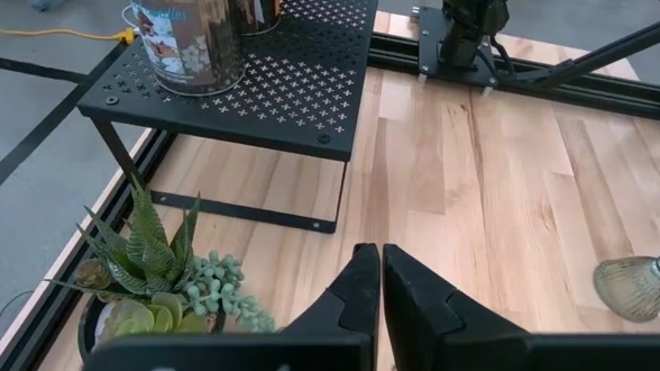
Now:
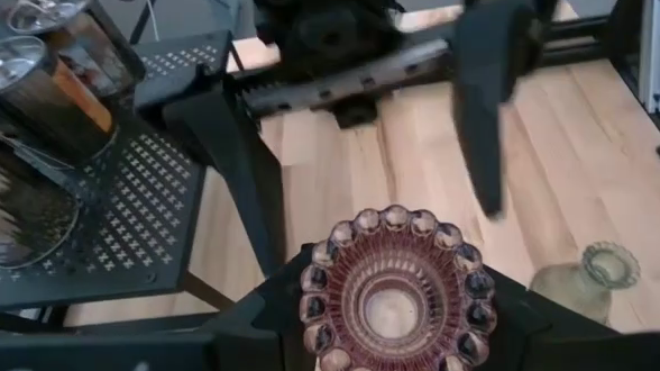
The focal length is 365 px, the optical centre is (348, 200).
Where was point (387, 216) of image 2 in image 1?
moved
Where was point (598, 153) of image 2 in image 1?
[654, 188]
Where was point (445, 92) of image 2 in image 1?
[527, 103]
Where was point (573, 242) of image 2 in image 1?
[630, 248]
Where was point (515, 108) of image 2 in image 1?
[586, 132]
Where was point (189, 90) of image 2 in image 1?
moved
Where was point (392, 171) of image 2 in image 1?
[479, 150]
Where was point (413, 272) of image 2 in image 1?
moved
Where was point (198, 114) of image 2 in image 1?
moved
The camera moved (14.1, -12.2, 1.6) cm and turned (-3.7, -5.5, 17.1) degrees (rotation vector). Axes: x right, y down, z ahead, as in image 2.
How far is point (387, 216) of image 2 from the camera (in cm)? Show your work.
Same point in image 1: it moved, so can't triangulate
Estimated depth: about 7.8 cm
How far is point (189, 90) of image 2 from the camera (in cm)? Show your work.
Same point in image 1: it moved, so can't triangulate
Estimated depth: about 14.4 cm
